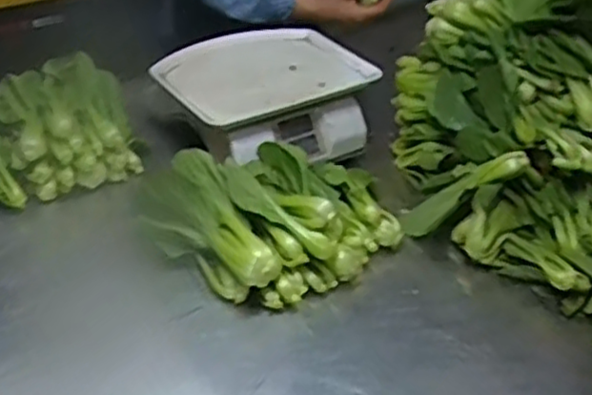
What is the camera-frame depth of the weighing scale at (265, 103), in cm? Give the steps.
Opposite edges: (151, 76), (382, 72)
Actual span parallel to the image plane ≈ 34.6 cm
Span in the image = sqrt((382 - 151)^2 + (76 - 72)^2) = 231 px
Focal length ≈ 720 px
Distance = focal length * actual span / span in the image = 720 * 34.6 / 231 = 107.8 cm
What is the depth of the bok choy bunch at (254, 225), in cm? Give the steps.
Opposite edges: (149, 236), (393, 215)
Actual span parallel to the image plane ≈ 30.6 cm
Span in the image = sqrt((393 - 149)^2 + (236 - 215)^2) = 245 px
Distance = focal length * actual span / span in the image = 720 * 30.6 / 245 = 89.9 cm
